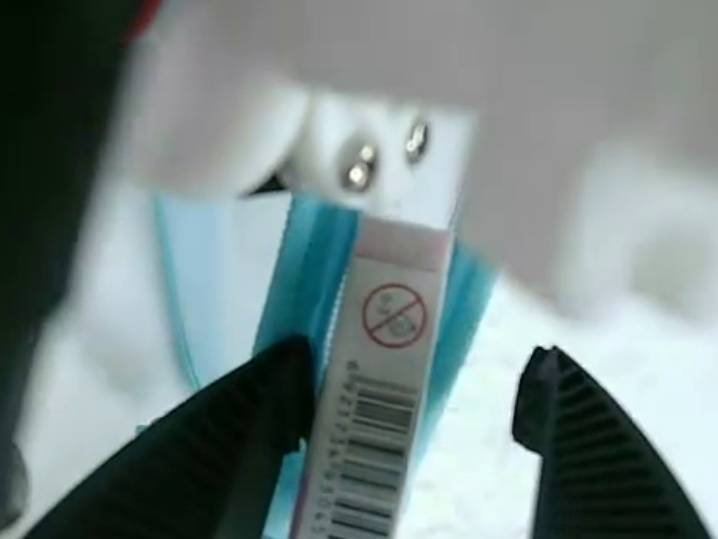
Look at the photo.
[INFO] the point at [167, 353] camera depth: 29.2 centimetres
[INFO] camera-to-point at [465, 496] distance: 33.4 centimetres
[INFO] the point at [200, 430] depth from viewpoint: 10.7 centimetres
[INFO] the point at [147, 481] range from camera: 9.6 centimetres
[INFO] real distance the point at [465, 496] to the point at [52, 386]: 19.1 centimetres
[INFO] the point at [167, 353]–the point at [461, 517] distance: 15.7 centimetres
